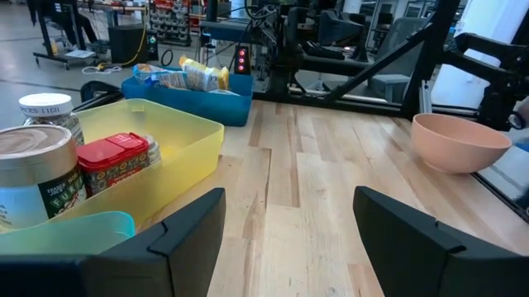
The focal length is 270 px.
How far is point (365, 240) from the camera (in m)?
0.096
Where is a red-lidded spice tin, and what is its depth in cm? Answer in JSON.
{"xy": [114, 156], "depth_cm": 25.0}
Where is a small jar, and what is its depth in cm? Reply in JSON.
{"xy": [46, 107], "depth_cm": 27.7}
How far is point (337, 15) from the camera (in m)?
0.526
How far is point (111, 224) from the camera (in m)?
0.203
